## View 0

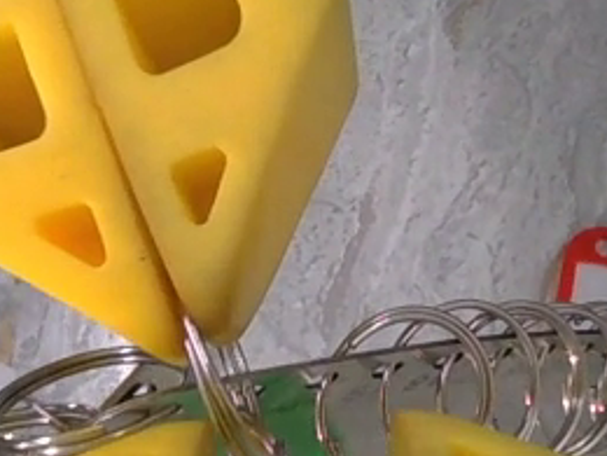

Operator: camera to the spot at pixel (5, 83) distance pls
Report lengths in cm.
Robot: 8.4 cm
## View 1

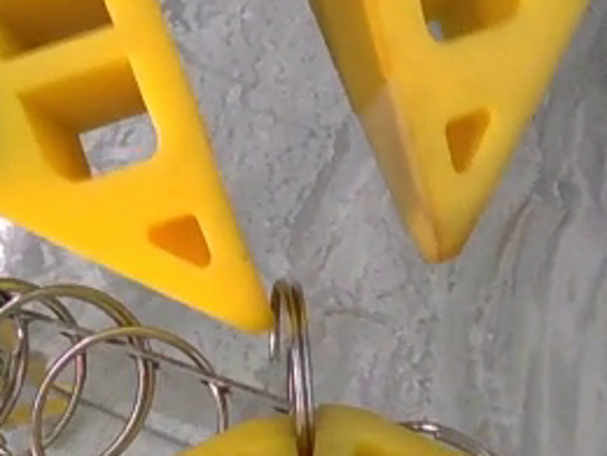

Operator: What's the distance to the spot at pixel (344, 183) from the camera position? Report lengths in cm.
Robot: 27.5 cm
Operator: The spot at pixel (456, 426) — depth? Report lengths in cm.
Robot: 25.6 cm
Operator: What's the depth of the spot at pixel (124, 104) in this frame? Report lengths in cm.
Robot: 9.4 cm
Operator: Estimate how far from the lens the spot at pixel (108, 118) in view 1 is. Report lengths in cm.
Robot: 9.6 cm
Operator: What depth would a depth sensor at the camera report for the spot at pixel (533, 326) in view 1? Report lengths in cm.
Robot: 26.4 cm
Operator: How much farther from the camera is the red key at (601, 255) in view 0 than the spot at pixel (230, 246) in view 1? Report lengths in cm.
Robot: 16.7 cm
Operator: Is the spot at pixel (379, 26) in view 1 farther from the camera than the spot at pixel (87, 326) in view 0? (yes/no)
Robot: no
